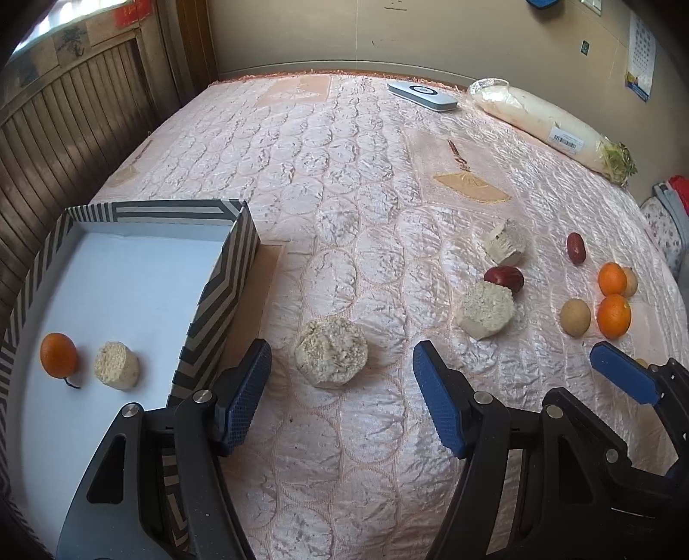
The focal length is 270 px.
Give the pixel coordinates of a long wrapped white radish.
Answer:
[547,125]

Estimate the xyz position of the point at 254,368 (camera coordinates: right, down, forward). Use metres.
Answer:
(-0.033, 0.033, 0.095)

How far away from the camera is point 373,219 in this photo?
17.6cm

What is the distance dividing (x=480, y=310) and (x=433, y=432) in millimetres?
66

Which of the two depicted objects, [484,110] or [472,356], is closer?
[472,356]

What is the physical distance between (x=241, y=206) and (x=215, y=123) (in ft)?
0.802

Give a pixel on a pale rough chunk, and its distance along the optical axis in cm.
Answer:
(330, 358), 10.9 cm

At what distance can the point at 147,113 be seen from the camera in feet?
1.206

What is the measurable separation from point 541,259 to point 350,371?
16.9 cm

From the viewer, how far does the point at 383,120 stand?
26.4 cm

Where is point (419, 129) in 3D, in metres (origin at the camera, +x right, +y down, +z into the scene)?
(0.089, -0.173, 0.257)

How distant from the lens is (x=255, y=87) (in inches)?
13.82

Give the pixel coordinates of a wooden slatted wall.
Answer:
(65, 142)

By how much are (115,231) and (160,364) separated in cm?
14.0

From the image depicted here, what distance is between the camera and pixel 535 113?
24.7 cm

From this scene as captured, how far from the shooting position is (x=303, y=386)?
0.119 meters

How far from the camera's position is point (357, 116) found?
0.267 meters

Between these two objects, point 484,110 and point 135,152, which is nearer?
point 135,152

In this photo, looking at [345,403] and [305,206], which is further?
[305,206]

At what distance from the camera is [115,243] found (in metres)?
0.164

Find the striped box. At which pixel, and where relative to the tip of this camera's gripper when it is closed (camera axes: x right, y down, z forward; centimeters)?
(215, 297), offset (-5.6, -2.7, -1.9)
